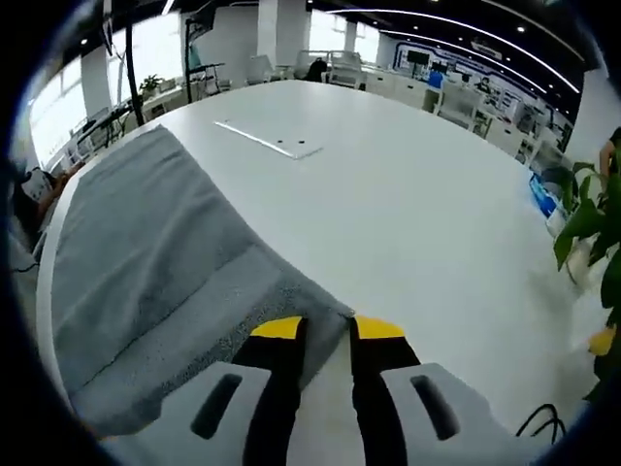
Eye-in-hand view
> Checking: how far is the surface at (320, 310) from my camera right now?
From where the picture was taken, the surface at (320, 310) is about 13.0cm away.
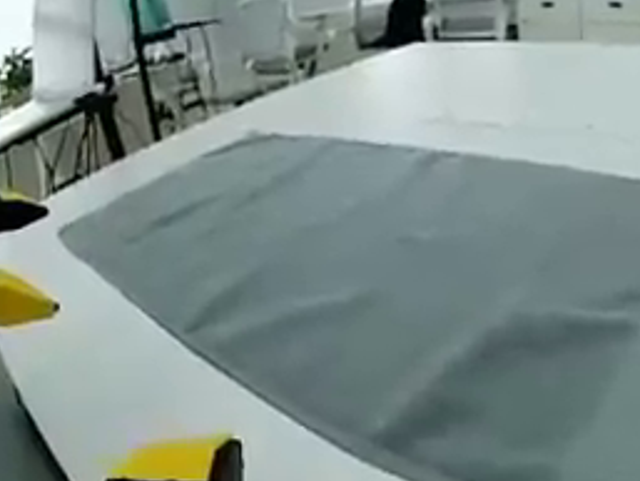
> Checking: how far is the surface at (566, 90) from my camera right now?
From where the picture was taken, the surface at (566, 90) is about 68.7cm away.
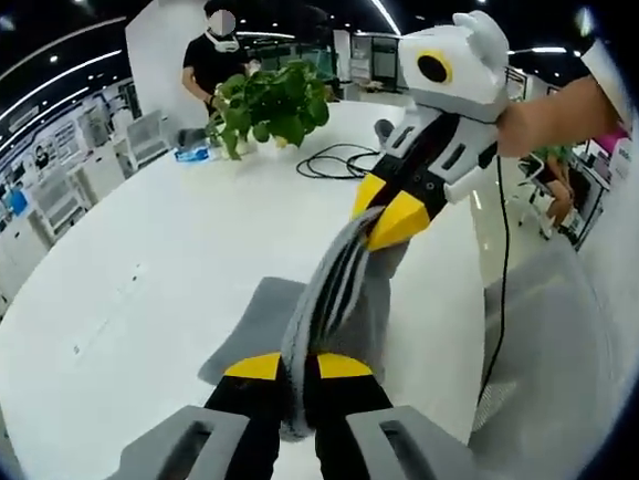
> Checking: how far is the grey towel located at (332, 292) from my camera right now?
From where the picture was taken, the grey towel located at (332, 292) is about 13.1cm away.
